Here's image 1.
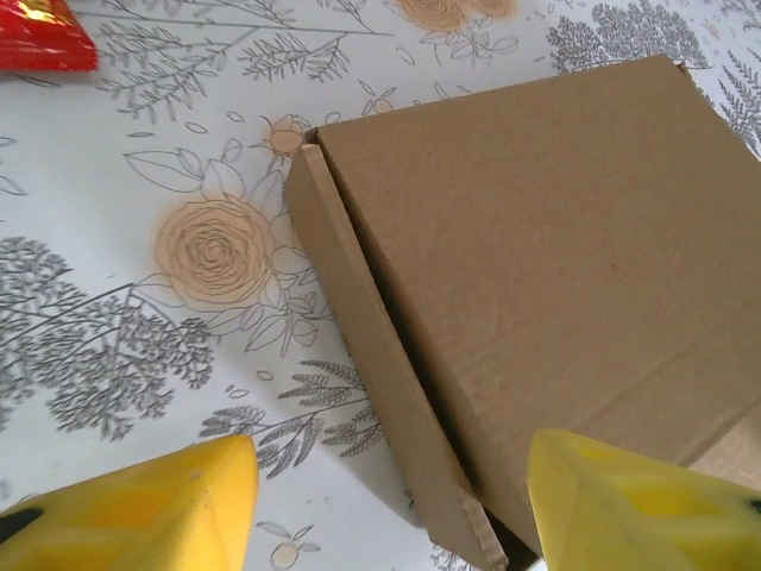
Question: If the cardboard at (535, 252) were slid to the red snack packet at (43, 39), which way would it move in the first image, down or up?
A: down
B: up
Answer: B

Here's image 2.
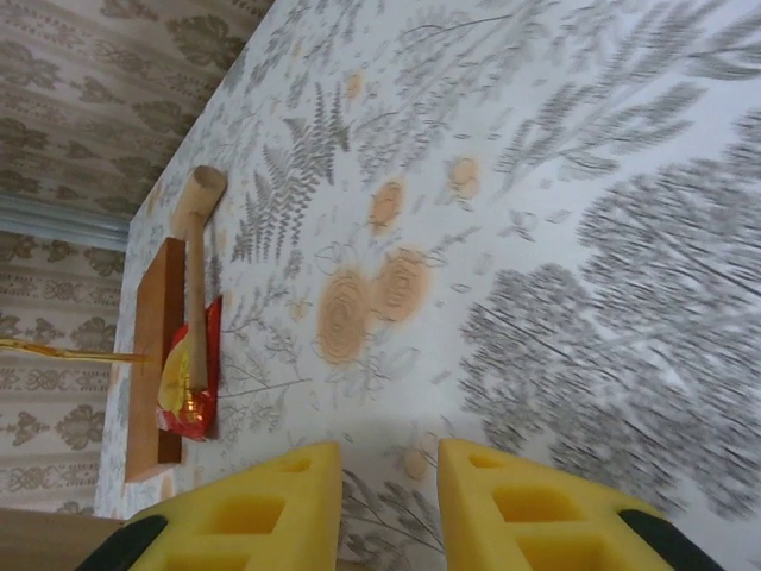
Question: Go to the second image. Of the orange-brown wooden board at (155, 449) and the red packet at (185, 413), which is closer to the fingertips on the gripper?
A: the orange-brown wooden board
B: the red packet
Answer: B

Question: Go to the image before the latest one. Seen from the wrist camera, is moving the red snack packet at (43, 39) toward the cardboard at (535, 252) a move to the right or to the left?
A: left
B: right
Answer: B

